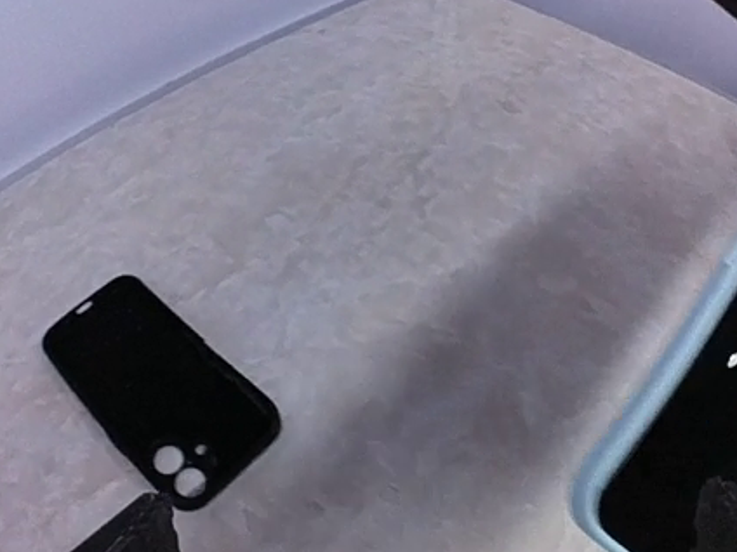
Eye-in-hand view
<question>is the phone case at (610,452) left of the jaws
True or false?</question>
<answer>false</answer>
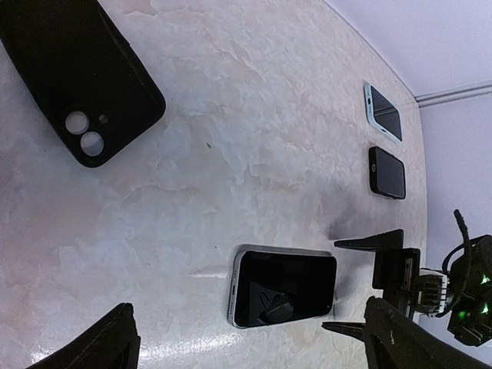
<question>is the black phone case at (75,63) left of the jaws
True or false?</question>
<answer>true</answer>
